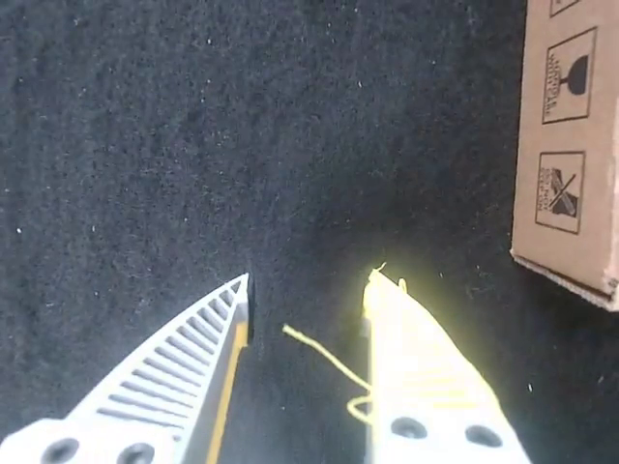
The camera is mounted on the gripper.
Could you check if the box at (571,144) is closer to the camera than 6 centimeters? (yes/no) No
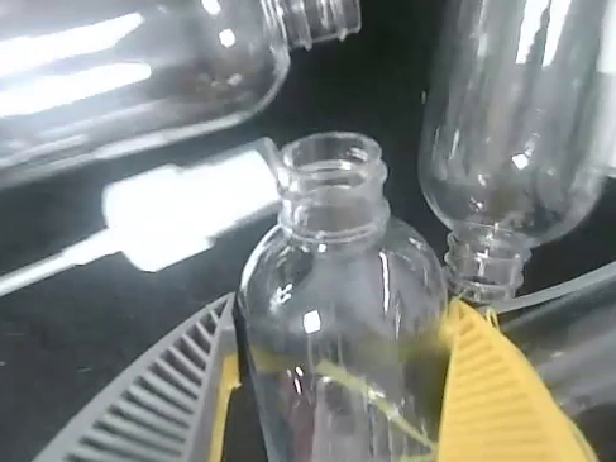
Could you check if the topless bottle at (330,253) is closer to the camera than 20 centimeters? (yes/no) Yes
